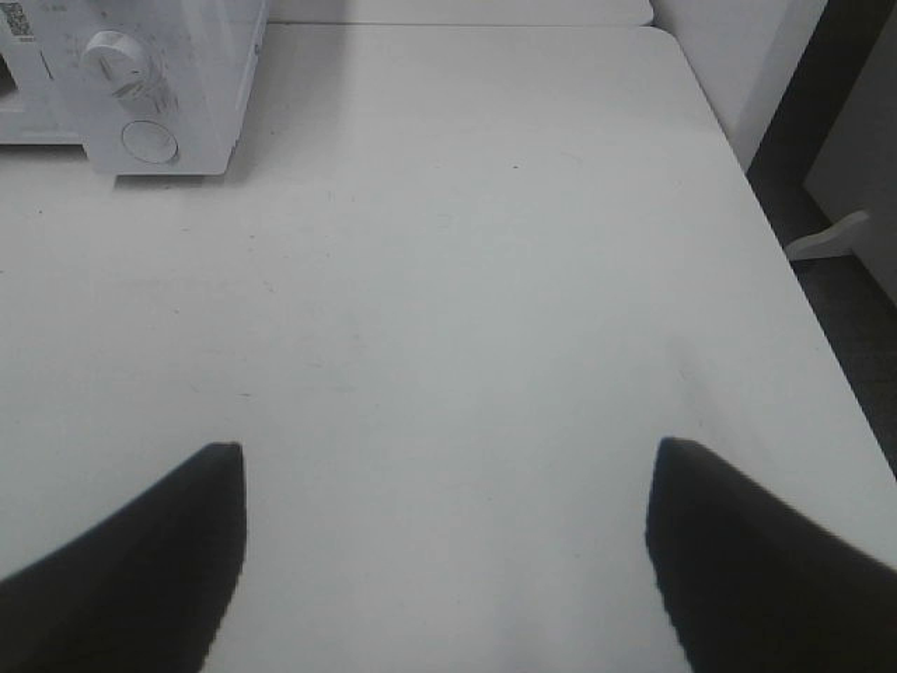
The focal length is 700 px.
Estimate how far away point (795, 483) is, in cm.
38.7
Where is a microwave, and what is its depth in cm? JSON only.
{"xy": [142, 83], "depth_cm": 43.4}
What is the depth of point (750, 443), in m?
0.403
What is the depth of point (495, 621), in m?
0.336
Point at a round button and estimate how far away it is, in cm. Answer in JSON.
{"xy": [150, 143], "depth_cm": 48.6}
